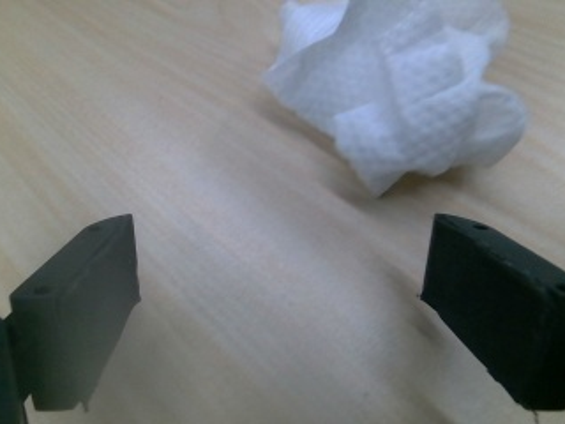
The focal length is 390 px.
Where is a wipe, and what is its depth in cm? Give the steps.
Pixel: (376, 69)
Edges: (276, 97), (516, 97)
Apparent size = 516 − 276 = 240 px
Actual size ≈ 7.4 cm
Depth = focal length × actual size / apparent size = 390 × 7.4 / 240 = 12.0 cm
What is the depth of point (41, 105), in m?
0.158
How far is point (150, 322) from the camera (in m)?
0.111
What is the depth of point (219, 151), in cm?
14.1
